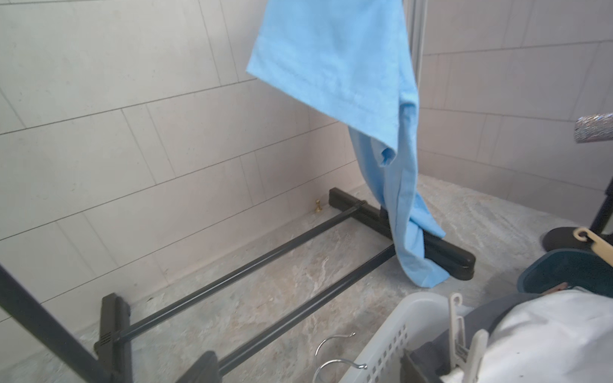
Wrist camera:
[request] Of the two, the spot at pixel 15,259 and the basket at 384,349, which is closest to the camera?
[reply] the basket at 384,349
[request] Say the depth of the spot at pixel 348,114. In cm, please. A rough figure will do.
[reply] ~20 centimetres
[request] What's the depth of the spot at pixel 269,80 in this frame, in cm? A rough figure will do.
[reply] ~21 centimetres
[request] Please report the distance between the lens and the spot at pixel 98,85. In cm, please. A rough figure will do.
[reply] ~41 centimetres
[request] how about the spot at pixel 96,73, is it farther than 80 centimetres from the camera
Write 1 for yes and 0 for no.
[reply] 0
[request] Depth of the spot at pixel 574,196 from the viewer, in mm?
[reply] ~554 millimetres
